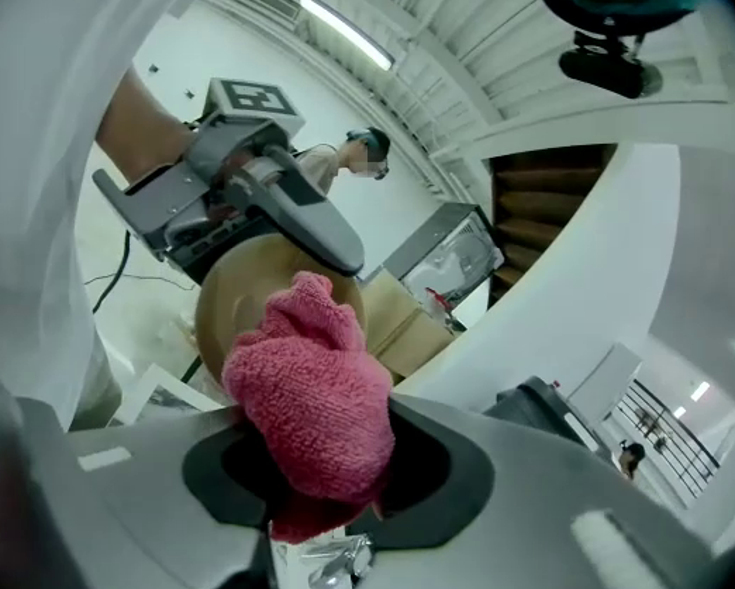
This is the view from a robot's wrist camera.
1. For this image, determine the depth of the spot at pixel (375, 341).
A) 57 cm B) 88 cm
B
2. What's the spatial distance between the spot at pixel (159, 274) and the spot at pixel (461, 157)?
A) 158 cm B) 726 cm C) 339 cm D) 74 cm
C
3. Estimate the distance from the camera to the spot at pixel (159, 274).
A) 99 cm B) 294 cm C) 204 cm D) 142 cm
D
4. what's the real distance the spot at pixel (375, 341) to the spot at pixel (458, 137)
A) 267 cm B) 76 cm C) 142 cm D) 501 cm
A
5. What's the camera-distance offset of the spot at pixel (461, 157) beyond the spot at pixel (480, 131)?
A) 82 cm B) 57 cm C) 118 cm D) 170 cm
B
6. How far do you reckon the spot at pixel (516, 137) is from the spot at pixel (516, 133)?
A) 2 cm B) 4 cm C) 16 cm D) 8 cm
B
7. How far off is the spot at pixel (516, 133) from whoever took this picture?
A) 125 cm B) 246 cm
A
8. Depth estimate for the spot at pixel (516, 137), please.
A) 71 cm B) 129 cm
B
